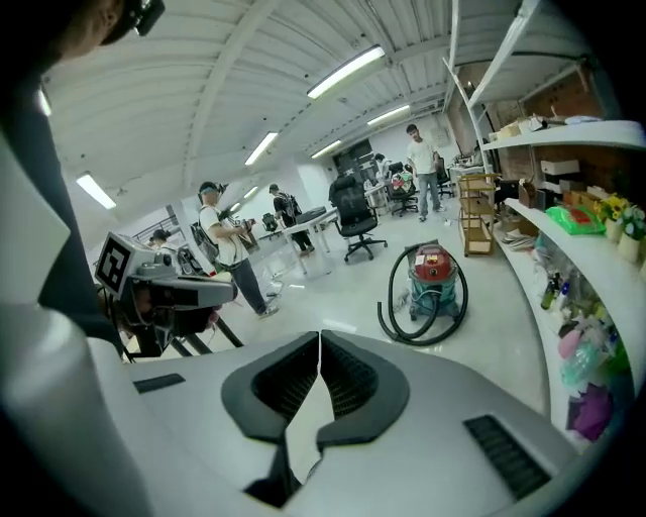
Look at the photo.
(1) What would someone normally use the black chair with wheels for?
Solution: It is normally used for sitting at a desk while working.
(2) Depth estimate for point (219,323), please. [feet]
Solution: 3.8 feet
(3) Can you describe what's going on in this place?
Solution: This is a bright indoor workspace with a white ceiling and a shiny pale floor, where several people are standing around. There are desks and black office chairs further back, a red and teal machine on the floor, and cluttered white shelves along the right side.
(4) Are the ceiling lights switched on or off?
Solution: The ceiling lights are switched on.
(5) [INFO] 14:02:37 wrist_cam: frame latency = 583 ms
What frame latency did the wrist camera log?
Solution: 583 ms
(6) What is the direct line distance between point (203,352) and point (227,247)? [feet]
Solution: 3.2 feet
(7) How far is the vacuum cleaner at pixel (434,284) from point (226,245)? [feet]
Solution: 5.8 feet
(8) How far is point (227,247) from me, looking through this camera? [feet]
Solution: 4.6 feet
